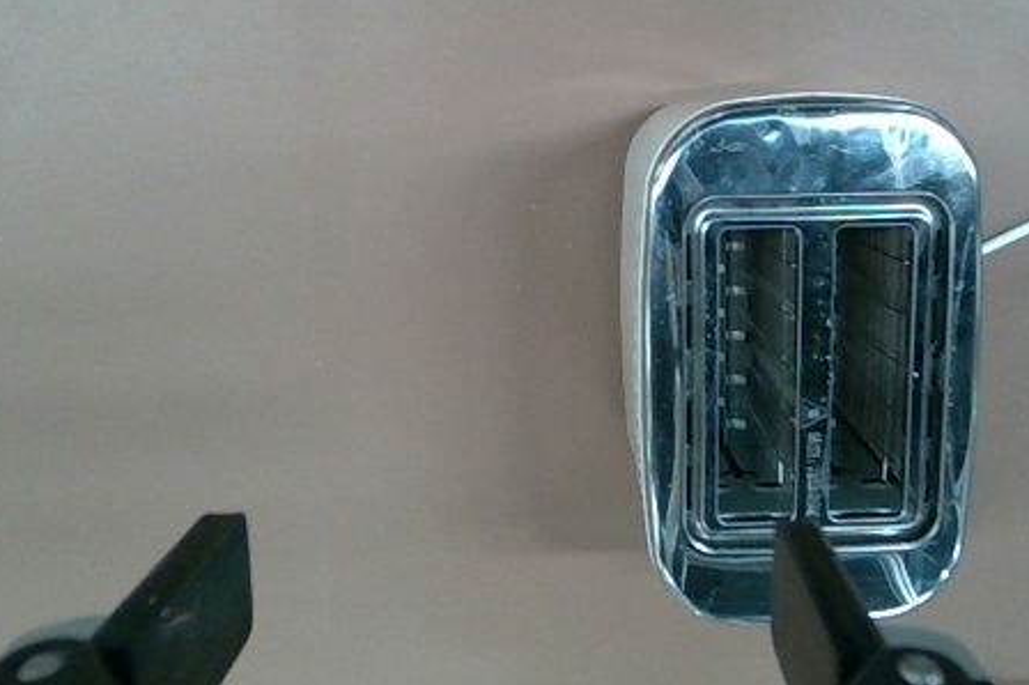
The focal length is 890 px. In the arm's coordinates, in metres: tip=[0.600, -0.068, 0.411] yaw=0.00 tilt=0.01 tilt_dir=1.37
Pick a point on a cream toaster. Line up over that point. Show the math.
Cream toaster: at (800, 350)
Where the gripper would land: (554, 239)
Gap right in the picture ≈ 0.114 m
Gap up in the picture ≈ -0.029 m
Picture right, in the arm's axes = (cos(yaw), sin(yaw)) = (cos(0.00), sin(0.00)) = (1.000, 0.000)
Picture up, in the arm's axes = (-sin(yaw), cos(yaw)) = (0.000, 1.000)
Move = gap right · picture right + gap up · picture up = 0.114 · (1.000, 0.000) + (-0.029) · (0.000, 1.000) = (0.114, -0.029) m
Target = tip + move = (0.600, -0.068) + (0.114, -0.029) = (0.714, -0.097) m
Distance to move = √(0.114² + (-0.029)²) = 0.118 m
Already lined up (within 0.02 m)? 0.118 ≥ 0.02, so no
